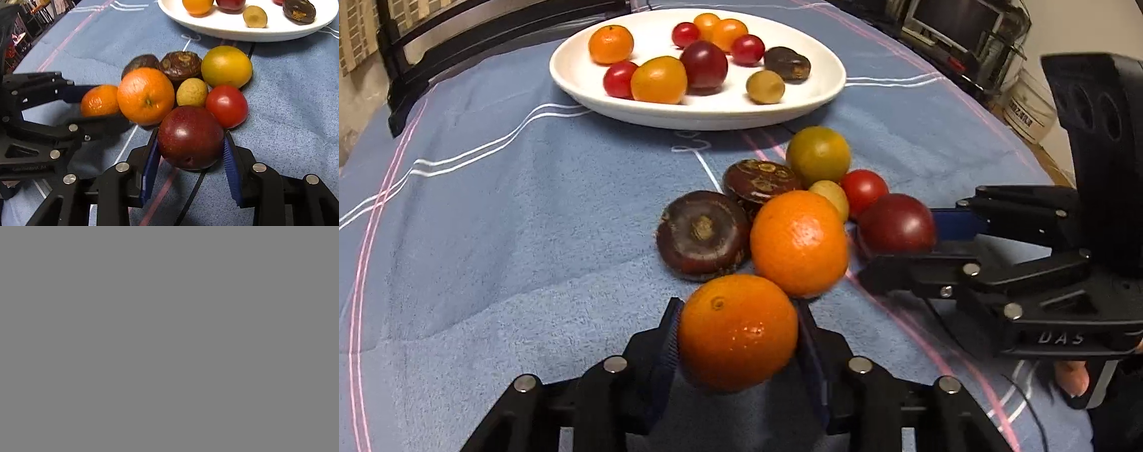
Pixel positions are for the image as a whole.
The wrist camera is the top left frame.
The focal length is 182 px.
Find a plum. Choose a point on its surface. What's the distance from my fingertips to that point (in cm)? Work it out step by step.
Where the fingertips would meet: pixel (193, 137), depth ~ 12.9 cm
Plum: pixel (190, 137), depth ~ 9.5 cm
Ahead = object depth - fingertip depth = 9.5 - 12.9 = -3.4 cm
Right of the fingertips ~ -0.1 cm
Down from the fingertips ~ -1.0 cm
Straight-line distance = sqrt(ahead**2 + right**2 + down**2) = sqrt((-3.4)**2 + (-0.1)**2 + (-1.0)**2) = 3.5 cm
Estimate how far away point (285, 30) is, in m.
0.137
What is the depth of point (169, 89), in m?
0.135
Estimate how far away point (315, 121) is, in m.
0.117
